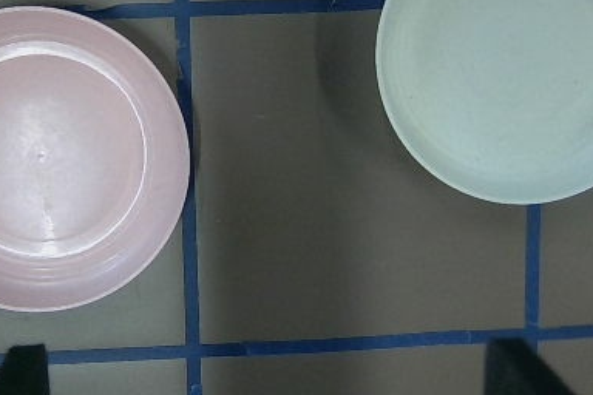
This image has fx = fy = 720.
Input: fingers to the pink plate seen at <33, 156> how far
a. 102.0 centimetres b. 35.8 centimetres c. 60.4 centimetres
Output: b
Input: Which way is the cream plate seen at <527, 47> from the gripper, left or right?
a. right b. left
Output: a
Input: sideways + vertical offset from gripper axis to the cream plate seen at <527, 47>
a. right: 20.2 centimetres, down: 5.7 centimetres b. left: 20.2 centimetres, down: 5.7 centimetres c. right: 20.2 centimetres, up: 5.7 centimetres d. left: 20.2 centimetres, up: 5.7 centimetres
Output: c
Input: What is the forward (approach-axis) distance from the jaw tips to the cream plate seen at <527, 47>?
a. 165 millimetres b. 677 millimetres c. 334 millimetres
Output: c
